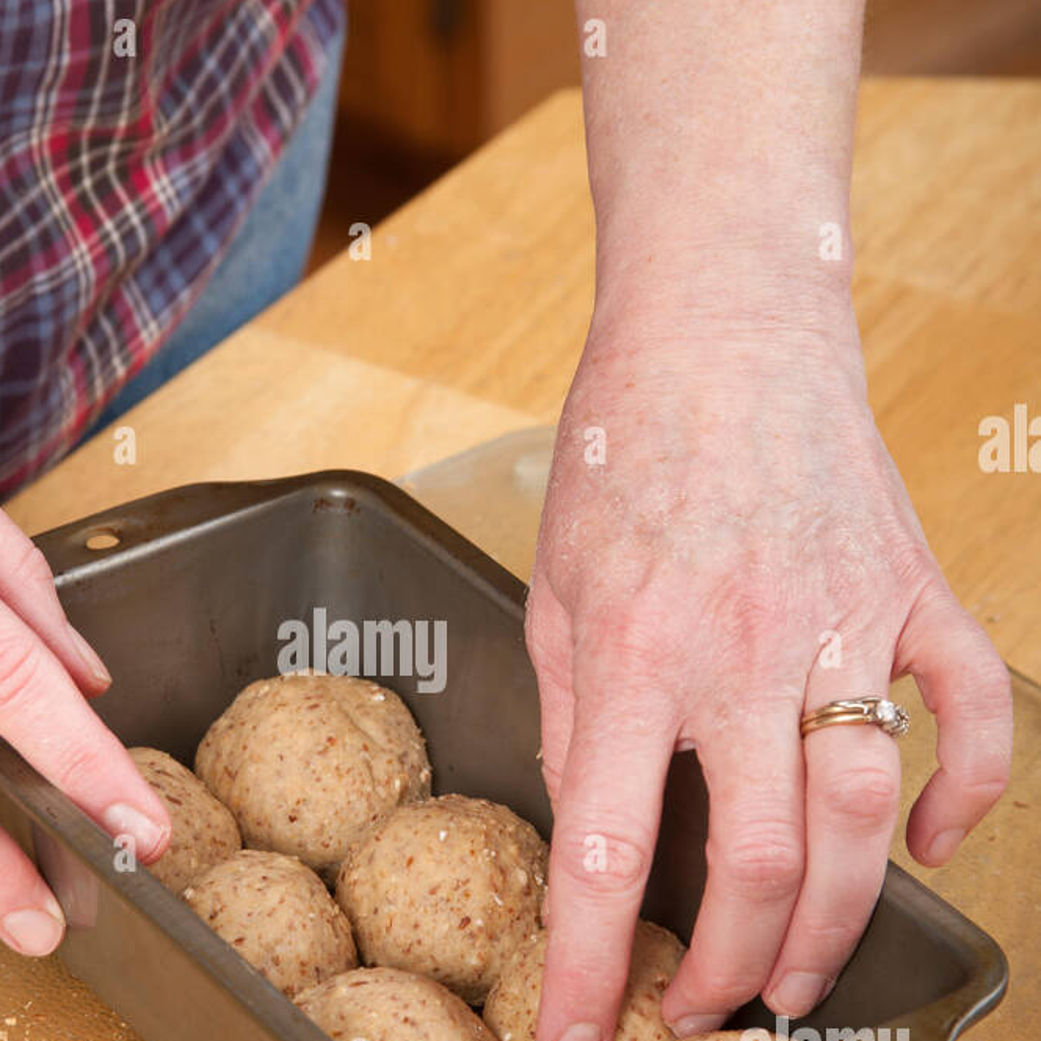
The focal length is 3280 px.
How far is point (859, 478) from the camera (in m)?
0.786
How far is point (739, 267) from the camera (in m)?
0.804
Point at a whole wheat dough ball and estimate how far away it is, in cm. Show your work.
Position in the image: (314, 762)
Endpoints: (198, 775), (427, 751)
Span in the image = √((427 − 198)² + (775 − 751)²) = 230 px
True span ≈ 6.1 cm
Distance from the camera = focal length × true span / span in the image = 3280 × 6.1 / 230 = 87.0 cm
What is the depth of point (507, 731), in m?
0.869
